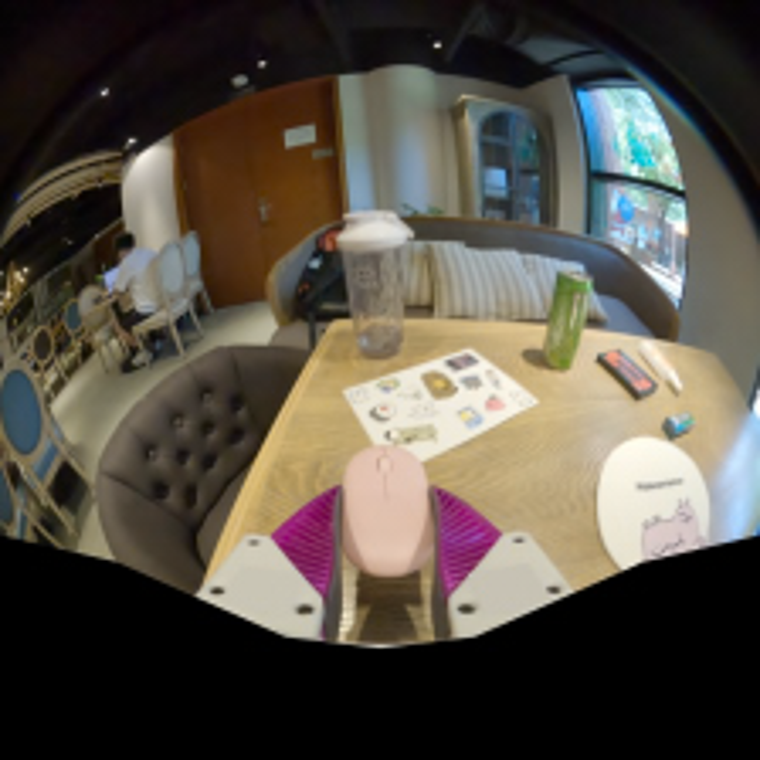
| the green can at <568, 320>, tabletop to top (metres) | 0.145 |
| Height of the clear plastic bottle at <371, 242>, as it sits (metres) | 0.210 |
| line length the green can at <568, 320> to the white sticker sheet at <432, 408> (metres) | 0.238 |
